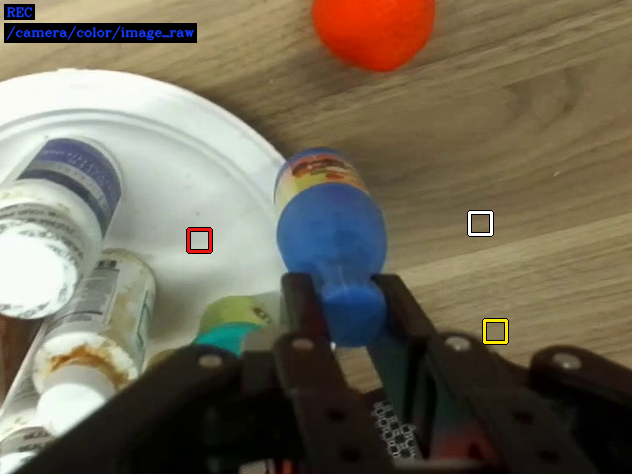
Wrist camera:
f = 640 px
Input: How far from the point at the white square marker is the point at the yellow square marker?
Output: about 6.3 cm
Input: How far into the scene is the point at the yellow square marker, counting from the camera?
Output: about 34.6 cm
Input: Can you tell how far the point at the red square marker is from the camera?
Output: about 30.2 cm
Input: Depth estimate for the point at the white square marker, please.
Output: about 31.8 cm
